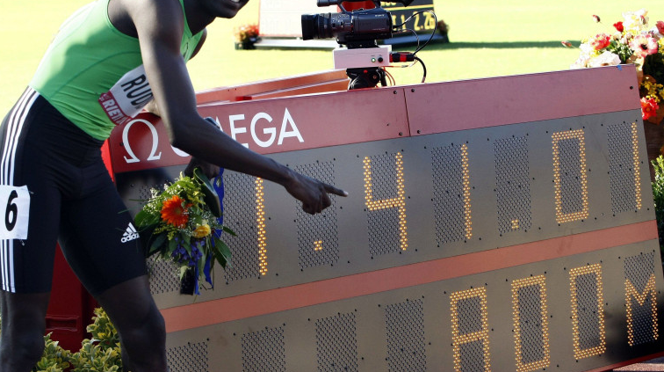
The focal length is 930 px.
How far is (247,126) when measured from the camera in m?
3.80

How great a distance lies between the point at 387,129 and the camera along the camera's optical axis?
4021 mm

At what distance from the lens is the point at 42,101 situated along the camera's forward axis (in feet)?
10.1

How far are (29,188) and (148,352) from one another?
2.35 ft

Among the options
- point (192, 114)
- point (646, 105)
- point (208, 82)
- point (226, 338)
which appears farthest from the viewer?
point (208, 82)

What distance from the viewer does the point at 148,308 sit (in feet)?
10.7

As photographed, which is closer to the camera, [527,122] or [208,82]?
[527,122]

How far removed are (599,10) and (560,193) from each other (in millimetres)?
31482

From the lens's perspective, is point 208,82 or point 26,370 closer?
point 26,370

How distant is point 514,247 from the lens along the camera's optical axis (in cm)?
427

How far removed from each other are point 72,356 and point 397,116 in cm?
167

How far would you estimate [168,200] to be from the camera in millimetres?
3391

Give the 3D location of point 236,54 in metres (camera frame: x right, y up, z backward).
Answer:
(-2.42, 3.34, -23.57)

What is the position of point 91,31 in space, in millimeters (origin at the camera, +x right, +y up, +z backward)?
(-788, 507, -3042)

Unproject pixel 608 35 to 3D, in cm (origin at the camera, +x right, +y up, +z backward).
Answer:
(180, 98, -605)

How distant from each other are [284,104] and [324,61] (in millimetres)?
17292

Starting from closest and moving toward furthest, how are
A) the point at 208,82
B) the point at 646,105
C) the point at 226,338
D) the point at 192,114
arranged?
the point at 192,114 → the point at 226,338 → the point at 646,105 → the point at 208,82

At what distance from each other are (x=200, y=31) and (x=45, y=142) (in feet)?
2.14

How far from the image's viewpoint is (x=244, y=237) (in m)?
3.75

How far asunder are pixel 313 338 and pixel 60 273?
1.11 metres

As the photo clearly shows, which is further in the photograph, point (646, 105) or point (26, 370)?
point (646, 105)

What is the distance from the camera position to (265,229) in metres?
3.79

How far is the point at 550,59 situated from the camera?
1970cm
